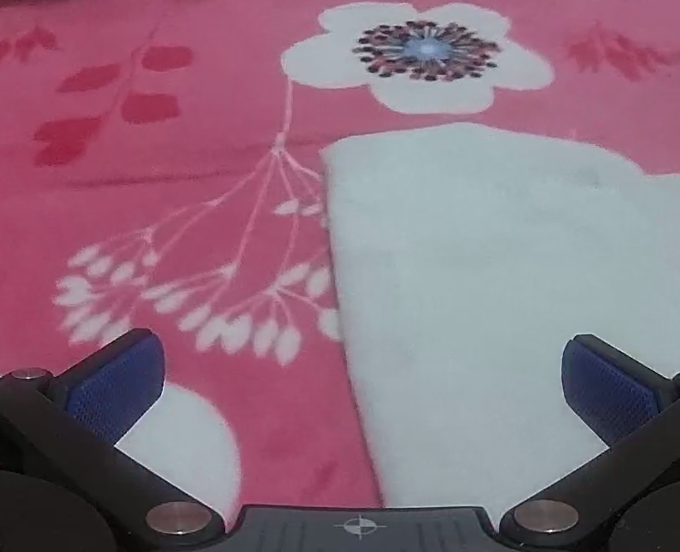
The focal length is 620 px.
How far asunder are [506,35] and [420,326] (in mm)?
415

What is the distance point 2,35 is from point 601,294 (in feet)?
1.839

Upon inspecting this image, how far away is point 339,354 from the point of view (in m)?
0.273

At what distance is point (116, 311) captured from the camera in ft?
0.926

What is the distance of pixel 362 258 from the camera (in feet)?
0.984

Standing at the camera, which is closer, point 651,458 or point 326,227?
point 651,458

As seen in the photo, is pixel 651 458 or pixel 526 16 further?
pixel 526 16

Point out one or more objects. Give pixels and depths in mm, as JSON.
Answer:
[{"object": "pink bed", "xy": [29, 178], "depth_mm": 355}]

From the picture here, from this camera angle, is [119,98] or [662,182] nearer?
[662,182]

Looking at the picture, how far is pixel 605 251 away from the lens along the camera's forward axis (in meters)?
0.305

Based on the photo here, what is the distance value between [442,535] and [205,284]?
0.248m

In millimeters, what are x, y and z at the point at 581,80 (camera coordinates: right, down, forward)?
(216, -171, 511)

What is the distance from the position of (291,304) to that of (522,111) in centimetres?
27.2

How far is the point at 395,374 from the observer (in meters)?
0.251

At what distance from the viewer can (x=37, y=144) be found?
383mm

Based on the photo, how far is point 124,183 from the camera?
359mm

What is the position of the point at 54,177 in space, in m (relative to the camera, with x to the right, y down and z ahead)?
(-0.178, -0.057, 0.357)

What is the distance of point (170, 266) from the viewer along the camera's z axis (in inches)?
12.07
